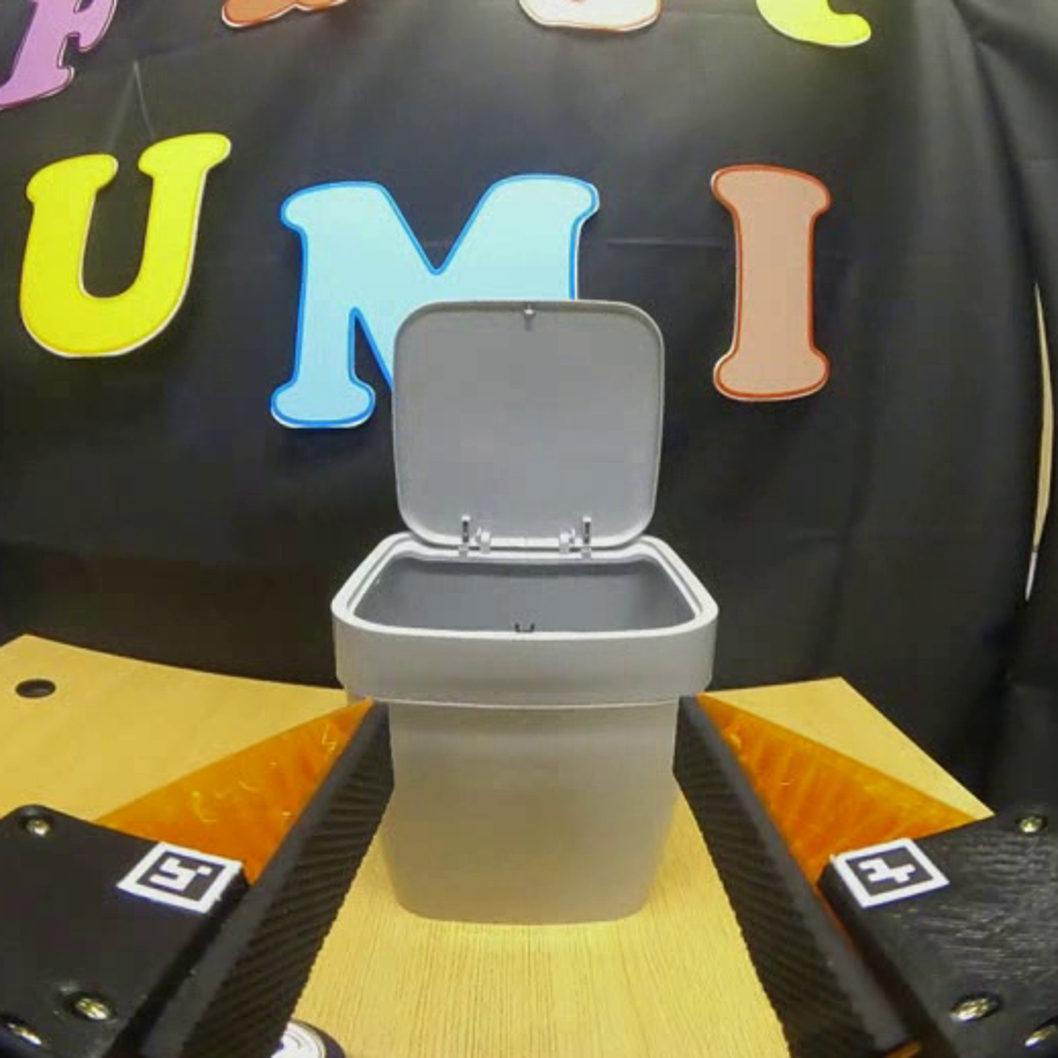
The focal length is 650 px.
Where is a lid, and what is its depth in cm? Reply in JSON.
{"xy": [520, 376], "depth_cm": 44.8}
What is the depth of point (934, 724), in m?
0.69
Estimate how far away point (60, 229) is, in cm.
60.9
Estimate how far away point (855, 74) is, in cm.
64.4
